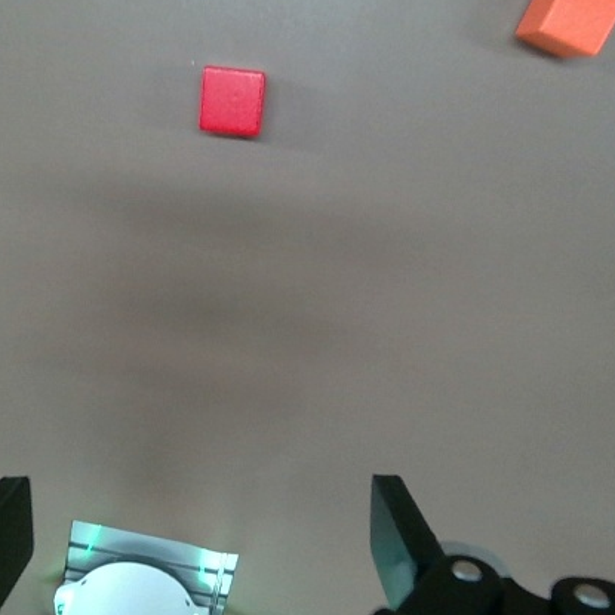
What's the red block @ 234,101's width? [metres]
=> 0.05 metres
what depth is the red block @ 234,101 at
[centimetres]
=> 45 centimetres
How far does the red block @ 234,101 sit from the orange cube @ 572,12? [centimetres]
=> 26 centimetres
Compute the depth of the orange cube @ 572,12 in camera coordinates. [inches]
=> 17 inches
